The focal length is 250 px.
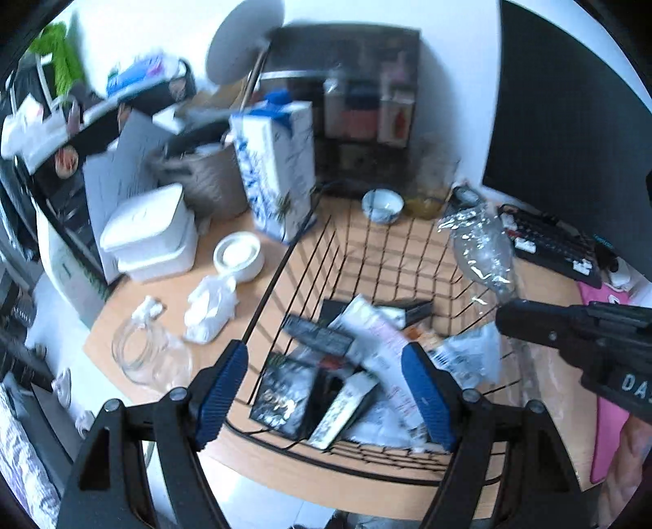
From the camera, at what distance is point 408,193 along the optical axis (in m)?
0.383

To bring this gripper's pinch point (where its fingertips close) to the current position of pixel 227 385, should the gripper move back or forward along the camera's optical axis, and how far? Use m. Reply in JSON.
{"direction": "back", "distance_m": 0.044}

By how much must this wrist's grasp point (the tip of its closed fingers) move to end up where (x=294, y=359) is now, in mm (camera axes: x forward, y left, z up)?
(52, 22, -28)

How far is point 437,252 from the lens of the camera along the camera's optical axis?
36.3cm

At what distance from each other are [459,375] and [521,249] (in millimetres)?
325

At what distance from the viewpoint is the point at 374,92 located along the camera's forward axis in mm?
278

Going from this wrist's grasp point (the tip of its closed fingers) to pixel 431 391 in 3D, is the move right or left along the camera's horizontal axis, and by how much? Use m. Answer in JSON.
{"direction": "right", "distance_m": 0.039}

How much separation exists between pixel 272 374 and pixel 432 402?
133mm

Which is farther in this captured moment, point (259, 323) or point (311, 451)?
point (259, 323)

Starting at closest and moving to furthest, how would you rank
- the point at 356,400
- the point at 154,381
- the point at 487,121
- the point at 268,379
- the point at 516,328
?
the point at 516,328, the point at 356,400, the point at 268,379, the point at 154,381, the point at 487,121

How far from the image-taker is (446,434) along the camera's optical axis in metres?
0.060

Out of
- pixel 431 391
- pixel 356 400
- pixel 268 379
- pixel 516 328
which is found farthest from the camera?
pixel 268 379

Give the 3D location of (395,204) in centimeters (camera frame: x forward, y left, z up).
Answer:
(38.5, -11.7, 11.7)

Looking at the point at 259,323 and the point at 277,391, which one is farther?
the point at 259,323

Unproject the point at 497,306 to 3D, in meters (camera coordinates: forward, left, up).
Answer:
(0.114, -0.096, -0.017)

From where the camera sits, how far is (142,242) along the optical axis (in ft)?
0.897

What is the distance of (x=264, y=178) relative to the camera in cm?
28.5

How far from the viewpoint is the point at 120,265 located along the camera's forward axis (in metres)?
0.296

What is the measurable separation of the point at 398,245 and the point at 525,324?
0.287 metres

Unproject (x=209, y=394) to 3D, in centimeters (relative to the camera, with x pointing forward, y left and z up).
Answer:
(7.2, 3.9, -4.0)

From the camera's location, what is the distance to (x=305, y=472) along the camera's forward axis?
0.196 metres

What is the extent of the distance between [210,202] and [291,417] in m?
0.351

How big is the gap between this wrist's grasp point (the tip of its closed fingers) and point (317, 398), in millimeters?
70

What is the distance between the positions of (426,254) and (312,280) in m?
0.179

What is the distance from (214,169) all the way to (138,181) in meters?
0.164

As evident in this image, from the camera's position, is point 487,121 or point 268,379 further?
point 487,121

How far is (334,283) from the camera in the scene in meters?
0.331
